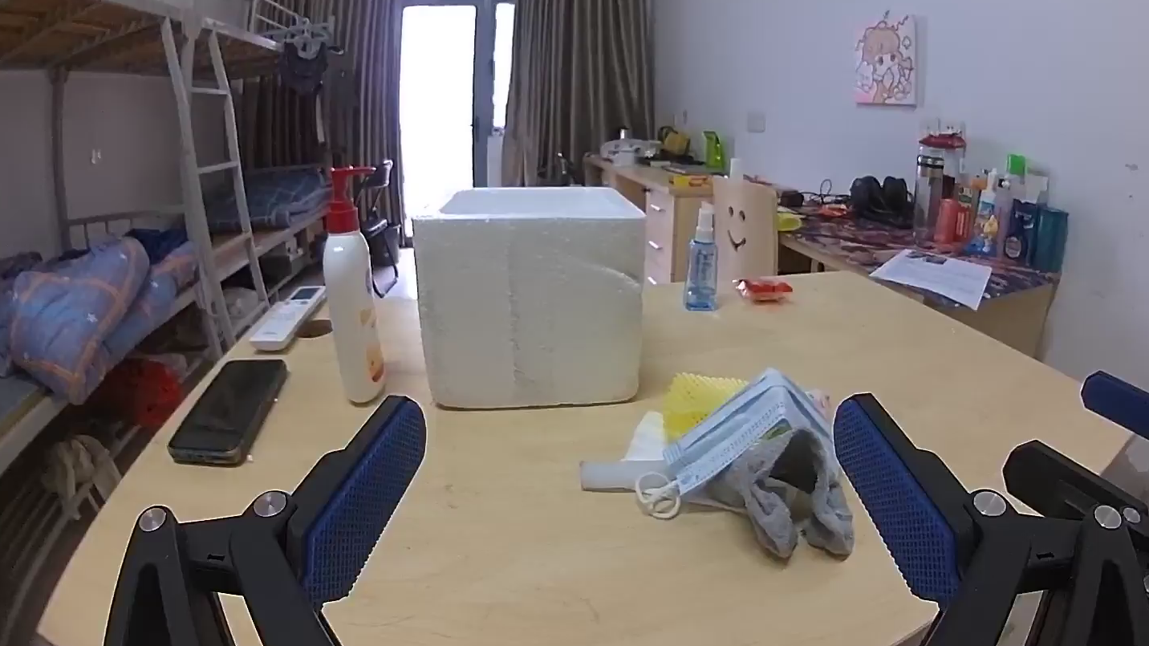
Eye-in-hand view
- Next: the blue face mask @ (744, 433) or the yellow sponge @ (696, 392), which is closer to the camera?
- The blue face mask.
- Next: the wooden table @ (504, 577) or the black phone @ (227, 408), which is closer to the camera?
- The wooden table.
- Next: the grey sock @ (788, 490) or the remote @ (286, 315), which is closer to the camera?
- The grey sock.
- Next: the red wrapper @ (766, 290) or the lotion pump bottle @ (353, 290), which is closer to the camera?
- The lotion pump bottle.
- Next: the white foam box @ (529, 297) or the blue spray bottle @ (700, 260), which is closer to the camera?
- The white foam box.
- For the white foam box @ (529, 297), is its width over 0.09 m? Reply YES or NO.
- YES.
